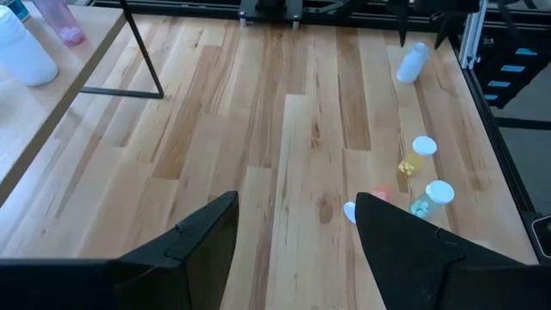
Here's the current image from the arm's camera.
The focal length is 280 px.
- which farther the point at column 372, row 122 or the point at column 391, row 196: point at column 372, row 122
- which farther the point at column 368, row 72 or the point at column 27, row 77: point at column 368, row 72
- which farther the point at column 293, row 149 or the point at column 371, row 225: point at column 293, row 149
